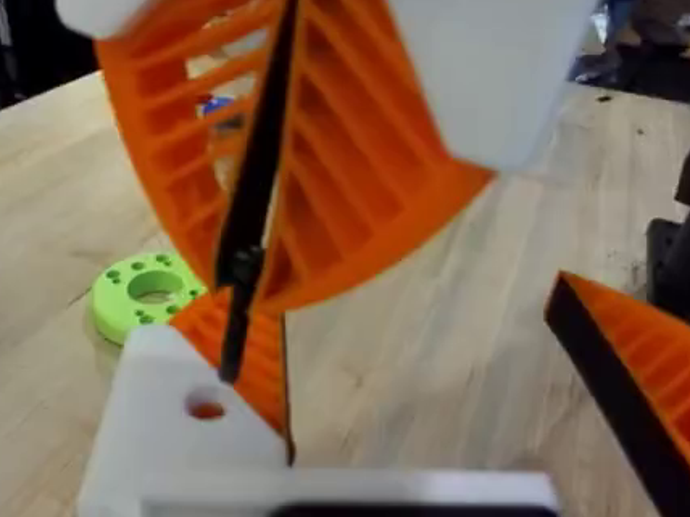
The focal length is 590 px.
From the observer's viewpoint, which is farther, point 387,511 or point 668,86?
point 668,86

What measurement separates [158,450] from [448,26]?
0.087m

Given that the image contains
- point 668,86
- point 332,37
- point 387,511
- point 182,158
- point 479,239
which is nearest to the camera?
point 387,511

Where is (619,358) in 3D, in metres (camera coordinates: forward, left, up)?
(0.173, -0.076, -0.028)

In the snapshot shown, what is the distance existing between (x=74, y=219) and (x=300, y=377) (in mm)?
261

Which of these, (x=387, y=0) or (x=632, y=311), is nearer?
(x=387, y=0)

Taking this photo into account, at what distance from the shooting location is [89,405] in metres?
0.338

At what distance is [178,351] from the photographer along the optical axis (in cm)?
11.8

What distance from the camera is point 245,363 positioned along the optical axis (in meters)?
0.121

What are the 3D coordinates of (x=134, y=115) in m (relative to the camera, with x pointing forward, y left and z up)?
(0.134, 0.049, 0.034)

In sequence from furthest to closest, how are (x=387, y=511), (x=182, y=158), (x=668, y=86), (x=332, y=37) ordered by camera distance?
(x=668, y=86) → (x=182, y=158) → (x=332, y=37) → (x=387, y=511)

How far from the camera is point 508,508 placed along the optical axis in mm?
101

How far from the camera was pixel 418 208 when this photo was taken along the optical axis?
0.121m

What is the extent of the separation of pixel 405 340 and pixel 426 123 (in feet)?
1.032

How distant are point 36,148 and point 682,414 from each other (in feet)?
2.024

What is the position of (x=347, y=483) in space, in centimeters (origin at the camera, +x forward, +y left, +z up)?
(9.3, 0.0, -3.5)

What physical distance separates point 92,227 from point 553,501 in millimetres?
463

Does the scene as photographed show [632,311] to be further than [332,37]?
Yes

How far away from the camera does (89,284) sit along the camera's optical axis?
0.426m

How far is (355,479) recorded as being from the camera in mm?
91

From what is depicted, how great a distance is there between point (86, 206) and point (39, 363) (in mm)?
193

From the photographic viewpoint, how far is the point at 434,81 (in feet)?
0.346

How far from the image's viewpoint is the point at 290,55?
0.413 feet
